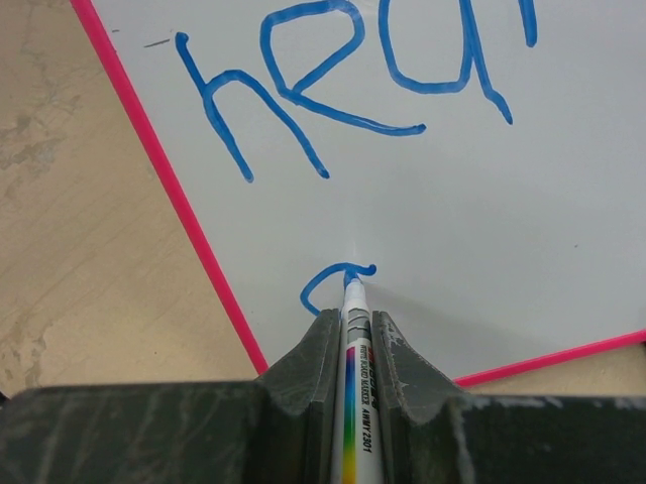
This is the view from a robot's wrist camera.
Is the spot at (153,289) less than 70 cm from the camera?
yes

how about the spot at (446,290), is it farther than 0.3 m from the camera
no

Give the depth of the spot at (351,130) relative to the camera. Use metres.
roughly 0.152 m

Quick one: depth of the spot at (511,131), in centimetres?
roughly 14.8 cm

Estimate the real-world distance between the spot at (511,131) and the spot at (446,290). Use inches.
roughly 2.7 in

